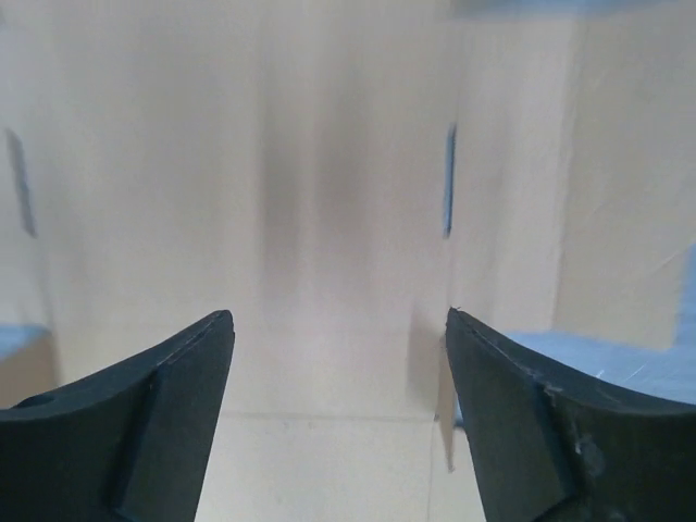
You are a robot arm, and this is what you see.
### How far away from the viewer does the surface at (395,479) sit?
The range from the camera to the surface at (395,479) is 11.4 in.

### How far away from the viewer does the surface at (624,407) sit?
The range from the camera to the surface at (624,407) is 2.6 in.

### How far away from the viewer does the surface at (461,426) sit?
The range from the camera to the surface at (461,426) is 11.0 in.

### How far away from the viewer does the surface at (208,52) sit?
The range from the camera to the surface at (208,52) is 9.3 in.

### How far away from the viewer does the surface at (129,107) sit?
The range from the camera to the surface at (129,107) is 9.6 in.

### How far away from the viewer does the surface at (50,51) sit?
The range from the camera to the surface at (50,51) is 9.4 in.

